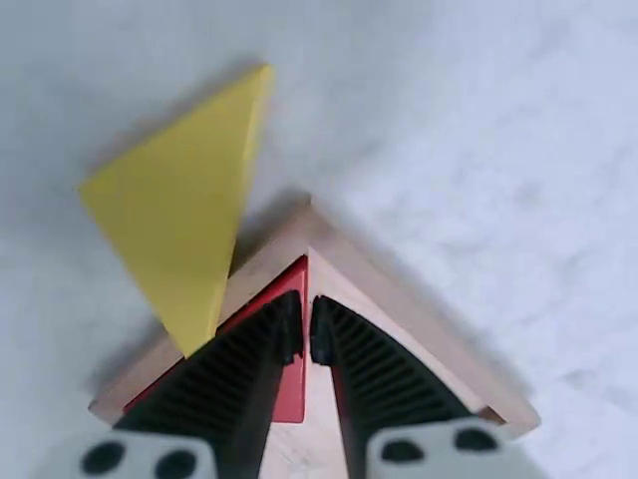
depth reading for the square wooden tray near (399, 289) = 16.4cm
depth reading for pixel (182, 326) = 15.0cm
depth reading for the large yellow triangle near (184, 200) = 13.7cm
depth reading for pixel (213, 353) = 10.3cm
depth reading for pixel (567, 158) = 14.0cm
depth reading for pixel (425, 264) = 15.9cm
